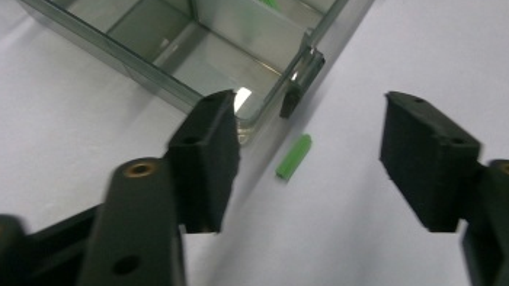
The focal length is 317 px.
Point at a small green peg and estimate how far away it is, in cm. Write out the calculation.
Pixel: (294, 157)
Opposite edges: (279, 178), (309, 133)
Apparent size = √((309 − 279)² + (178 − 133)²) = 54 px
Real size ≈ 2.7 cm
Depth = focal length × real size / apparent size = 317 × 2.7 / 54 = 15.9 cm
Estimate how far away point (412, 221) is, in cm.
15.8
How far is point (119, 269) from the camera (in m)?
0.05
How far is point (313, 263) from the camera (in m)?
0.14
